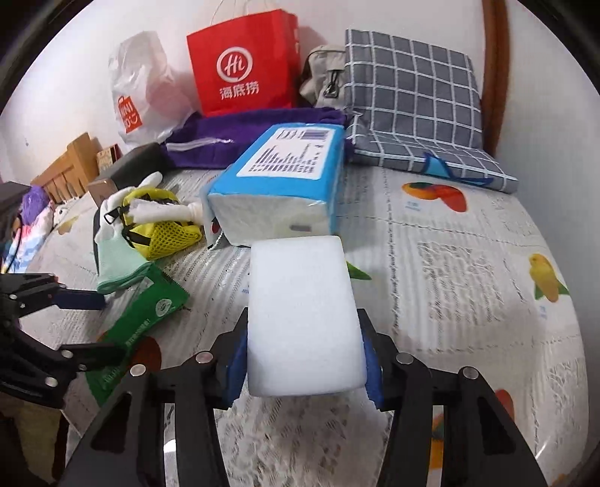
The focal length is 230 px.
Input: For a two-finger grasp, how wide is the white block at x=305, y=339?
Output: Roughly 4.8 cm
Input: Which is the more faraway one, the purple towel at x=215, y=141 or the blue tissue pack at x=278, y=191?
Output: The purple towel
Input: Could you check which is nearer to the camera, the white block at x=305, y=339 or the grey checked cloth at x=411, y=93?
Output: The white block
